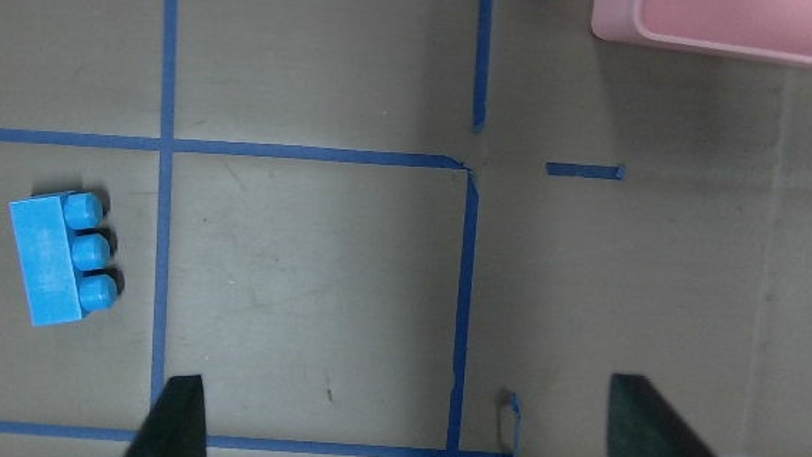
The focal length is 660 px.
Prompt: For a two-finger grasp, how wide is the blue block (millimetres)? Digits only.
Response: 63

Prompt: Let me know the length of the blue block. (in millimetres) Digits only.
Response: 95

Prompt: At what distance from the camera does the blue block appear (millimetres)? Digits only.
Response: 490

